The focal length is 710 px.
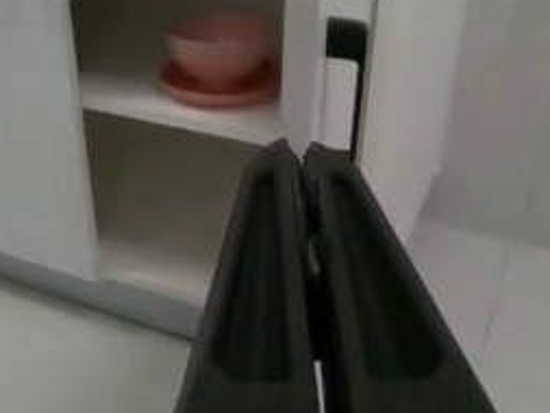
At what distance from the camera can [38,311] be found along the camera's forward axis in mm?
1166

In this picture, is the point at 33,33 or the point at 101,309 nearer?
the point at 33,33

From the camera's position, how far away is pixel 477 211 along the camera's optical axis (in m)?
1.42

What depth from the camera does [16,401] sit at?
1.02 metres

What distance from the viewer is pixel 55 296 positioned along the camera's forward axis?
119.4 centimetres

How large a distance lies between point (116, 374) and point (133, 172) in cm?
38.7

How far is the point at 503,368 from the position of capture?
1.11 metres

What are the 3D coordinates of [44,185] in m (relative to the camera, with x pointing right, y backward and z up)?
(-0.342, -1.020, 0.031)

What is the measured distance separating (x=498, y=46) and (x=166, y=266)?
688 mm

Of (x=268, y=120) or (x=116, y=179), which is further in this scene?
(x=116, y=179)

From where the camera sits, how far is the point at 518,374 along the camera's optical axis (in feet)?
3.61

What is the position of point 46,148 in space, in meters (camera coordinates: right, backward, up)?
(-0.329, -0.989, 0.082)

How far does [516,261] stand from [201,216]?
59.1cm

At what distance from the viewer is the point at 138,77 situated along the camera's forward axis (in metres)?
0.98

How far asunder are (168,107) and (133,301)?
1.309 ft

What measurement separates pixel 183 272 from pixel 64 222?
0.19 meters

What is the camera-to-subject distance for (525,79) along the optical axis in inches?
48.99

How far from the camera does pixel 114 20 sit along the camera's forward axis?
3.759 ft

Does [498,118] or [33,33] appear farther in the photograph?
[498,118]

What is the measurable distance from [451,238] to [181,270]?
0.57 metres

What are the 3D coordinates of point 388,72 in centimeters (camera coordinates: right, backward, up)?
(11.9, -76.0, 14.5)
